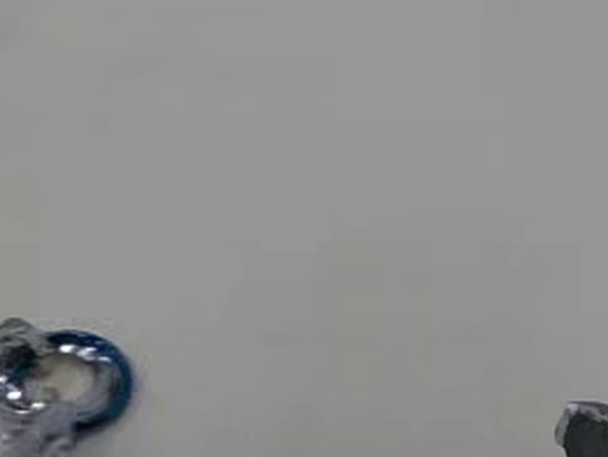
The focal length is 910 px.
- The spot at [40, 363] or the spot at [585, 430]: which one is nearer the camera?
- the spot at [585, 430]
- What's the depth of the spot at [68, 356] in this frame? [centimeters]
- 14.8 cm
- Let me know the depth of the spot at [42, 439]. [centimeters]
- 13.6 cm
